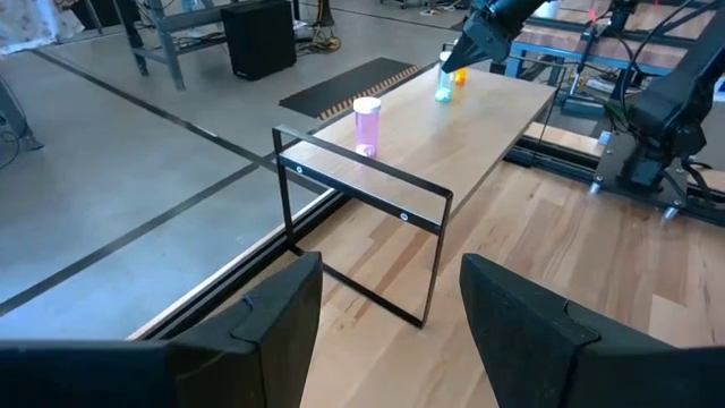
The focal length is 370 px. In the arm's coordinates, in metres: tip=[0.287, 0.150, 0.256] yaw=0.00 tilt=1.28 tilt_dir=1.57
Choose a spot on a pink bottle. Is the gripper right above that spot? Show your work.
Pink bottle: at (366, 105)
Spot straight below the gripper: below the image
Error right in the image ≈ -0.008 m
Error up in the image ≈ 0.271 m
Image right, in the arm's axes = (cos(yaw), sin(yaw)) = (cos(0.00), sin(0.00)) = (1.000, 0.000)
Image up, in the arm's axes = (-sin(yaw), cos(yaw)) = (0.000, 1.000)
Move = error right · image right + error up · image up = -0.008 · (1.000, 0.000) + 0.271 · (0.000, 1.000) = (-0.008, 0.271) m
New position = tip + move = (0.287, 0.150) + (-0.008, 0.271) = (0.279, 0.421) m
Length of the move = √((-0.008)² + 0.271²) = 0.271 m
Lined up (within 0.02 m)? 0.271 ≥ 0.02, so no
